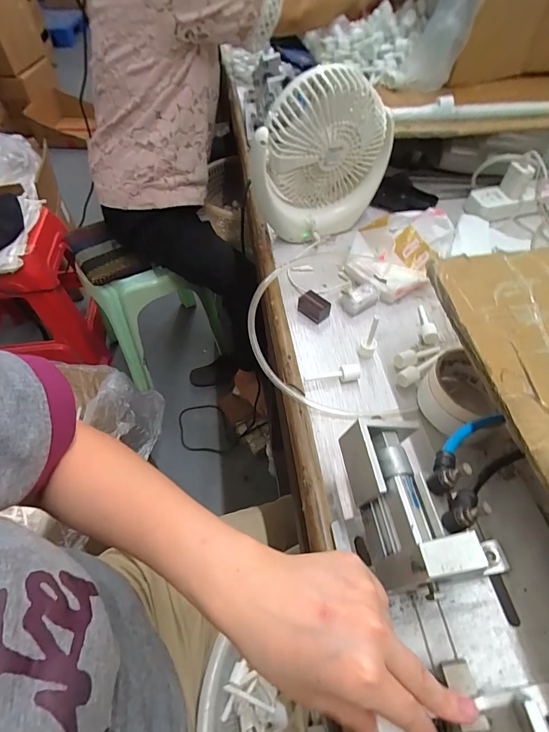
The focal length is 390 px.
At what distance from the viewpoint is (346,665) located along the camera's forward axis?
0.187 m

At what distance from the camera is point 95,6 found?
74.2cm

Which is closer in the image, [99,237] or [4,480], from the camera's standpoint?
[4,480]

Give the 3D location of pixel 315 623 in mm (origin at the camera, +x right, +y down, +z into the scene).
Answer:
(21, 134, 201)

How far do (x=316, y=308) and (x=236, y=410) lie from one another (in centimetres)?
74.5

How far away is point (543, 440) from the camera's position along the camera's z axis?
25.3 cm

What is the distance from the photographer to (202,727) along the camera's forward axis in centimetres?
39.4

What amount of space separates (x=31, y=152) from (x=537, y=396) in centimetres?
163.3

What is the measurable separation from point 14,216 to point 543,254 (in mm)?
1184

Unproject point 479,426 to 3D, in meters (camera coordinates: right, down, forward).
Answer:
(0.167, 0.049, 0.314)

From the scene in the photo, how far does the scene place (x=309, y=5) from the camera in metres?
0.744

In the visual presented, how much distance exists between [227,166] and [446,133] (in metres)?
0.650

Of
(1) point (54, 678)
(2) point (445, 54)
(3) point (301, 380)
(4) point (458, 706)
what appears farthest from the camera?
(2) point (445, 54)

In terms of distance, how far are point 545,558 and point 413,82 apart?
0.699m

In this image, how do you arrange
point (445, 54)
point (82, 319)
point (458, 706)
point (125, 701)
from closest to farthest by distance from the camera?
point (458, 706) < point (125, 701) < point (445, 54) < point (82, 319)

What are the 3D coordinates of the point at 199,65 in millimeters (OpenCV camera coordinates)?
(-148, -595, 763)

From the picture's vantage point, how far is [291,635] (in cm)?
20.0

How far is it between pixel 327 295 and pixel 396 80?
420mm

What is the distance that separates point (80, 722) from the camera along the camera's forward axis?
0.183 m

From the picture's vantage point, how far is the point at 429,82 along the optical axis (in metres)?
0.641

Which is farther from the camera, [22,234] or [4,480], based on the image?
[22,234]

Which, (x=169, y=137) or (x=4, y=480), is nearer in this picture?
(x=4, y=480)

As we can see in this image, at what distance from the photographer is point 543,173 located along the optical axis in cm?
58.4
